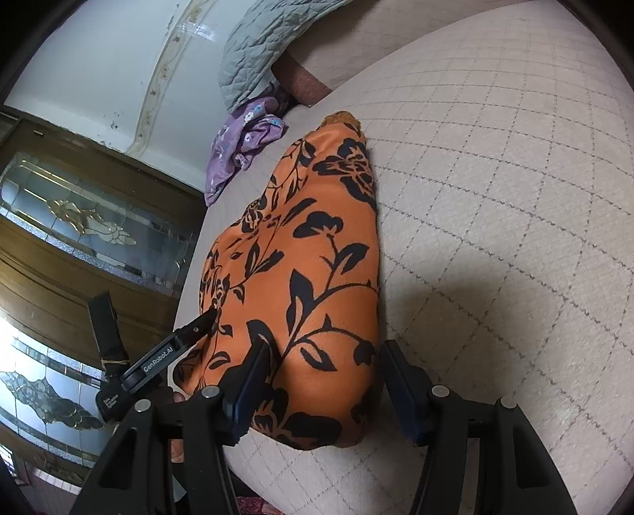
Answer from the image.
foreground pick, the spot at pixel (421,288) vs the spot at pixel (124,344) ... The spot at pixel (421,288).
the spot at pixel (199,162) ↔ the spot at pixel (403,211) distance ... 1284 mm.
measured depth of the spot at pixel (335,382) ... 104 mm.
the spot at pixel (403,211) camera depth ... 169 mm.
